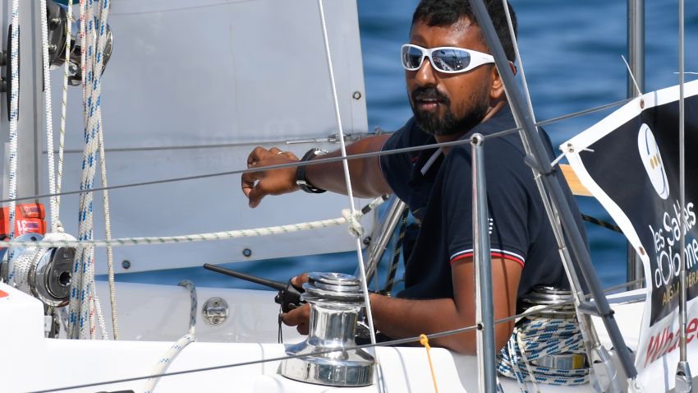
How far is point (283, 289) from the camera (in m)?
8.800
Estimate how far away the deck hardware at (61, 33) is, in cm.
896.4
